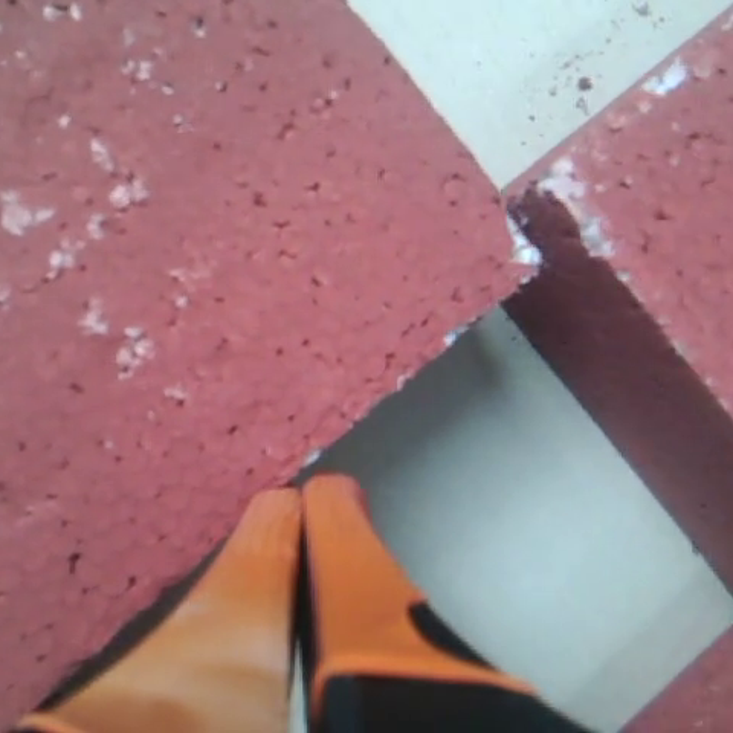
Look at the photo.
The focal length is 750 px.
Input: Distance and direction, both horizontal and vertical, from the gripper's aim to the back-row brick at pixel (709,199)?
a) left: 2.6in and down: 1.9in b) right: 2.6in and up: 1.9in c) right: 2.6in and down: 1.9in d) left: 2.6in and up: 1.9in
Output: b
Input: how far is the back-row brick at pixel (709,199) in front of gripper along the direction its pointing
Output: 0.9in
